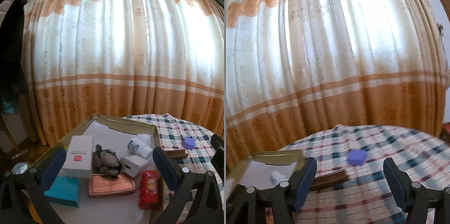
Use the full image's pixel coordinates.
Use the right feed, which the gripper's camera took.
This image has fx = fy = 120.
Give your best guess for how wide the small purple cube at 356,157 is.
I'd say 4.7 centimetres.
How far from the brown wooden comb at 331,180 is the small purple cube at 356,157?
Roughly 8.0 centimetres in a straight line.
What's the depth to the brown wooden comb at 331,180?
Approximately 22.4 centimetres.
